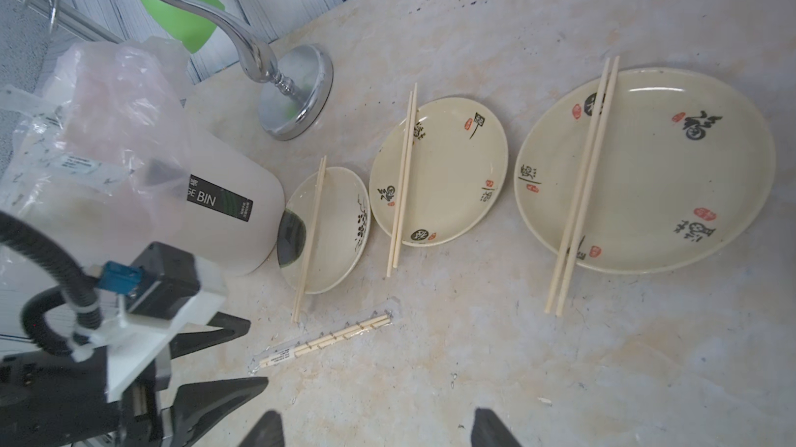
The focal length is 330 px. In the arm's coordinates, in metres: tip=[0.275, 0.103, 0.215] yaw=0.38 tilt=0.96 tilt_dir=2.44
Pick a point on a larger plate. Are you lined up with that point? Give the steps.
Larger plate: at (654, 201)
Spot straight below the gripper: (528, 382)
Offset right in the image ≈ 0.102 m
Offset up in the image ≈ 0.117 m
Image right, in the arm's axes = (cos(yaw), sin(yaw)) = (cos(0.38), sin(0.38)) = (0.929, 0.371)
Image up, in the arm's axes = (-sin(yaw), cos(yaw)) = (-0.371, 0.929)
Move = offset right * image right + offset up * image up = 0.102 * (0.929, 0.371) + 0.117 * (-0.371, 0.929) = (0.051, 0.147) m
New position = tip + move = (0.275, 0.103) + (0.051, 0.147) = (0.326, 0.250) m
Distance to move = sqrt(0.051^2 + 0.147^2) = 0.156 m
Lined up (within 0.02 m)? 0.156 >= 0.02, so no
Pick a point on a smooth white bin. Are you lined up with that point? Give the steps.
Smooth white bin: at (245, 247)
Spot straight below the gripper: (528, 382)
Offset right in the image ≈ -0.314 m
Offset up in the image ≈ 0.137 m
Image right, in the arm's axes = (cos(yaw), sin(yaw)) = (cos(0.38), sin(0.38)) = (0.929, 0.371)
Image up, in the arm's axes = (-sin(yaw), cos(yaw)) = (-0.371, 0.929)
Move = offset right * image right + offset up * image up = -0.314 * (0.929, 0.371) + 0.137 * (-0.371, 0.929) = (-0.343, 0.011) m
New position = tip + move = (0.275, 0.103) + (-0.343, 0.011) = (-0.068, 0.114) m
Distance to move = sqrt((-0.343)^2 + 0.011^2) = 0.343 m
Lined up (within 0.02 m)? 0.343 >= 0.02, so no
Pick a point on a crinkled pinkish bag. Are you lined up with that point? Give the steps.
Crinkled pinkish bag: at (107, 120)
Spot straight below the gripper: (528, 382)
Offset right in the image ≈ -0.253 m
Offset up in the image ≈ 0.183 m
Image right, in the arm's axes = (cos(yaw), sin(yaw)) = (cos(0.38), sin(0.38)) = (0.929, 0.371)
Image up, in the arm's axes = (-sin(yaw), cos(yaw)) = (-0.371, 0.929)
Move = offset right * image right + offset up * image up = -0.253 * (0.929, 0.371) + 0.183 * (-0.371, 0.929) = (-0.303, 0.076) m
New position = tip + move = (0.275, 0.103) + (-0.303, 0.076) = (-0.028, 0.179) m
Distance to move = sqrt((-0.303)^2 + 0.076^2) = 0.312 m
Lined up (within 0.02 m)? 0.312 >= 0.02, so no
